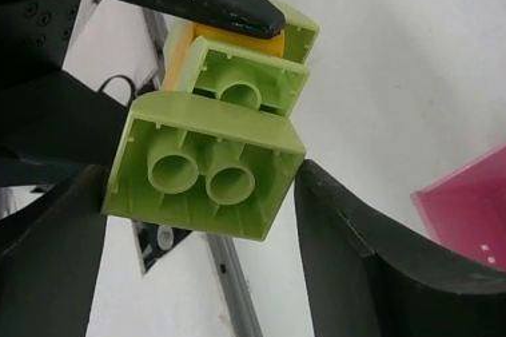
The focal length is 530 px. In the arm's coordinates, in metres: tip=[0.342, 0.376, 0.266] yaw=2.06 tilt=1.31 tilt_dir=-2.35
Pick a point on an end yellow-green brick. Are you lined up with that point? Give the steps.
End yellow-green brick: at (205, 167)
Spot straight below the gripper: (201, 172)
Offset right in the picture: about 0.008 m
Offset up in the picture: about -0.001 m
Picture right, in the arm's axes = (cos(yaw), sin(yaw)) = (cos(2.06), sin(2.06)) = (-0.470, 0.883)
Picture up, in the arm's axes = (-sin(yaw), cos(yaw)) = (-0.883, -0.470)
Move = offset right * picture right + offset up * picture up = 0.008 * (-0.470, 0.883) + (-0.001) * (-0.883, -0.470) = (-0.003, 0.008) m
Target = tip + move = (0.342, 0.376) + (-0.003, 0.008) = (0.339, 0.384) m
Length of the move = sqrt((-0.003)^2 + 0.008^2) = 0.009 m
Lined up (within 0.02 m)? 0.009 < 0.02, so yes
